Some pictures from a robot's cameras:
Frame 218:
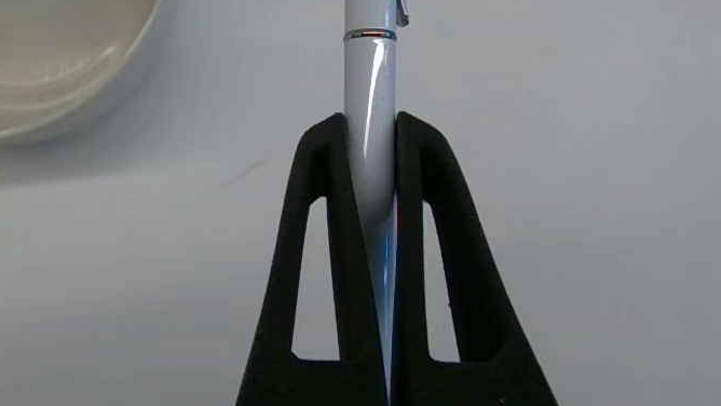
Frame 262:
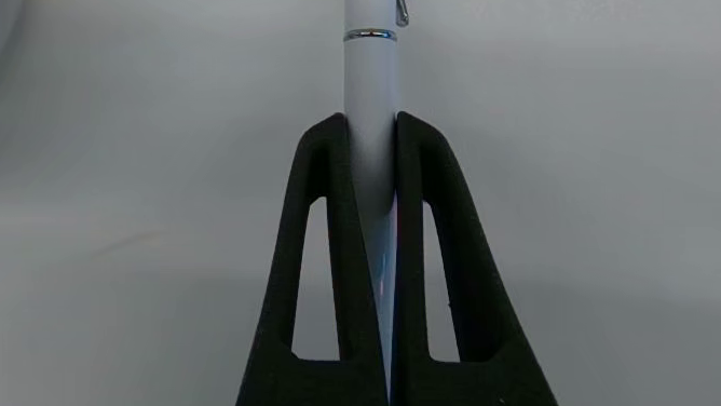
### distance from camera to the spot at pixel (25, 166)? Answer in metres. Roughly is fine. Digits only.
0.17

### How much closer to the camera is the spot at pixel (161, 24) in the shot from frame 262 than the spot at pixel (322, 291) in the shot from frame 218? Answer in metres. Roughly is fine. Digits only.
0.08

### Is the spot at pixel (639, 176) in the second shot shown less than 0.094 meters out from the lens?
no

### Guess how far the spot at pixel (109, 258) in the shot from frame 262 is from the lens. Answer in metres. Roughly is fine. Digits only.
0.18

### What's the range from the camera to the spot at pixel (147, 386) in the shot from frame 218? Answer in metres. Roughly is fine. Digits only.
0.23

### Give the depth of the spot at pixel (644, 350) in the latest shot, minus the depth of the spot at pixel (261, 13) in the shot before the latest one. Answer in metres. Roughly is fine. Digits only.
-0.07

